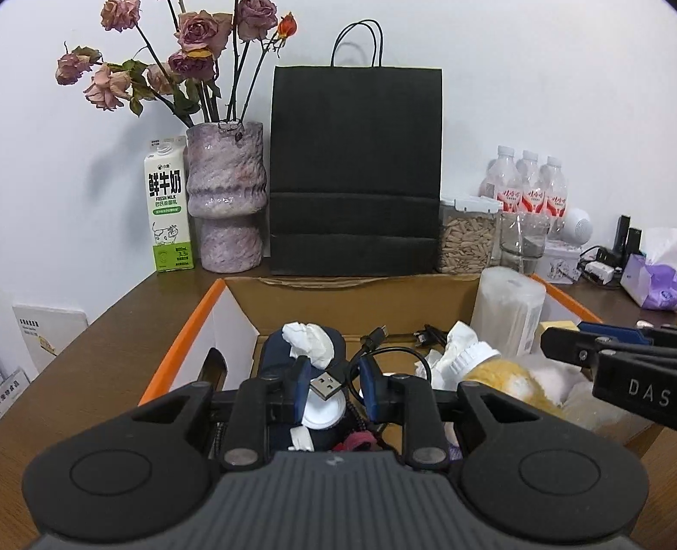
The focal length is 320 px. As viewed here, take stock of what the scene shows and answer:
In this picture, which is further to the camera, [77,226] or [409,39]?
[77,226]

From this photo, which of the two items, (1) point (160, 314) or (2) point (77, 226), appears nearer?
(1) point (160, 314)

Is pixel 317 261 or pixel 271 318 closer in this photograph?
pixel 271 318

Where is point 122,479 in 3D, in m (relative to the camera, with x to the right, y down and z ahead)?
(-0.041, 0.039, 0.041)

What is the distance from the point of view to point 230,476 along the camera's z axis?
0.164ft

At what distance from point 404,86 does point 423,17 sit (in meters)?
0.226

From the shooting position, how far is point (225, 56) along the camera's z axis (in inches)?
17.43

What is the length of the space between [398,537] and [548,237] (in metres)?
0.662

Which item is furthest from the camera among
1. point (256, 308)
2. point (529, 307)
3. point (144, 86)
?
point (144, 86)

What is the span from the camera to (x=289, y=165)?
458 millimetres

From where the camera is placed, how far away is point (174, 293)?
1.422 ft

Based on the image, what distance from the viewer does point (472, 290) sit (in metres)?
0.315

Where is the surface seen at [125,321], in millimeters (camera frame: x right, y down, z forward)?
(-279, 59, 351)

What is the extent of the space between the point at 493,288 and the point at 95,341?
0.441m

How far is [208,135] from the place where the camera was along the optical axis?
421 mm

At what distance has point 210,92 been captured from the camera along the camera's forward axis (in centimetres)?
39.5

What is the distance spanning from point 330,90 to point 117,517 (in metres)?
0.505

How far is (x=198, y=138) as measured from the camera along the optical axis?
0.425m

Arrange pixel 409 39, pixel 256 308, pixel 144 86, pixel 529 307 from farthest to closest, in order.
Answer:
1. pixel 409 39
2. pixel 144 86
3. pixel 256 308
4. pixel 529 307

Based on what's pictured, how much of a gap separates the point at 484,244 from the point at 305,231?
298mm

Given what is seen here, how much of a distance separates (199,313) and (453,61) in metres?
0.602

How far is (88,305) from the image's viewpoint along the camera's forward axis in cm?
66.7

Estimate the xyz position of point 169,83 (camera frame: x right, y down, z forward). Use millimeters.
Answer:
(-268, -308, 394)
